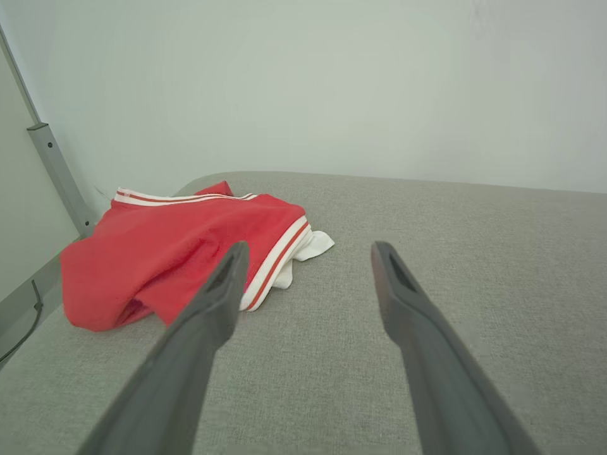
Q: What is the depth value of the striped garment at 175,252, in centimeters? Roughly is fine.
A: 26 cm
Q: Which is closest to the camera between the point at 561,348 and the grey metal post at 57,170?
A: The point at 561,348
Q: Which one is deeper in the image, the point at 59,133 or the point at 293,208?
A: The point at 59,133
Q: What's the range from the camera to the point at 162,272, in centimeters? Roughly is fine.
A: 25 cm
Q: How much distance separates the camera from the point at 455,360, in centimeters? Roughly is fine.
A: 6 cm
Q: What's the distance between the striped garment at 175,252 and the grey metal post at 57,170, in centimeters? Roughly is fine.
A: 65 cm
Q: Depth to the point at 90,392, please. Measure in centimeters. Roughly is fine.
A: 22 cm
